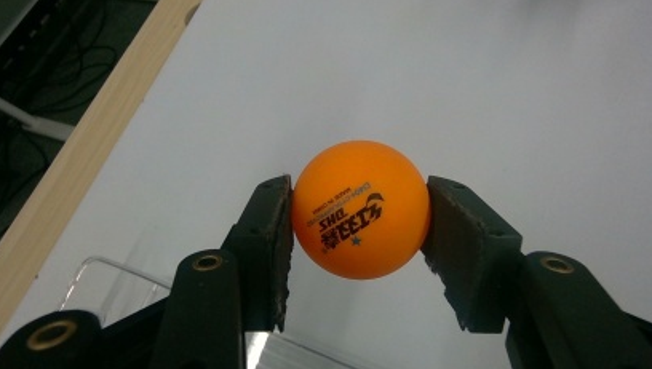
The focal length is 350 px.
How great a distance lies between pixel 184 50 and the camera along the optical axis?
0.404 m

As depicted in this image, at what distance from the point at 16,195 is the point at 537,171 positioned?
1681mm

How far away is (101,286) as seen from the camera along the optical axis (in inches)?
12.25

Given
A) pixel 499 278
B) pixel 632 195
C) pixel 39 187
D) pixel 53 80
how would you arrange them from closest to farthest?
pixel 499 278 < pixel 632 195 < pixel 39 187 < pixel 53 80

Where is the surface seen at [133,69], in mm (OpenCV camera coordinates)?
(-245, -146, 439)

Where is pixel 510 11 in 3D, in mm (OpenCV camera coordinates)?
(179, -168, 331)

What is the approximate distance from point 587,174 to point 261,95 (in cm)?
29.5

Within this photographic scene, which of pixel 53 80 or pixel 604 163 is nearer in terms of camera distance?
pixel 604 163

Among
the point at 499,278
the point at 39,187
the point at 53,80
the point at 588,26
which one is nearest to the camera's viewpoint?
the point at 499,278

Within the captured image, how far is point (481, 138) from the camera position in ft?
0.952

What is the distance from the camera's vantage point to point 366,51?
0.349 meters

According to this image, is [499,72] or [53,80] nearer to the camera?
[499,72]

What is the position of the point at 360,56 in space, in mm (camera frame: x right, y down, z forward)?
(35, -129, 348)

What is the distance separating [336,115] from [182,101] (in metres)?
0.173

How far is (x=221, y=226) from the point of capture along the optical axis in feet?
1.014

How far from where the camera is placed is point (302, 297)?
0.271 meters

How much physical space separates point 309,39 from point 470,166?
0.708 feet

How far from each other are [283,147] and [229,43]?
15.9 cm

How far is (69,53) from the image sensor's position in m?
1.570

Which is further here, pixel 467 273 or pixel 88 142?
pixel 88 142

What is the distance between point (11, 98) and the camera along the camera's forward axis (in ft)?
5.003

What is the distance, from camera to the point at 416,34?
344 mm

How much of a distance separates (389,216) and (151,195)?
1.043ft
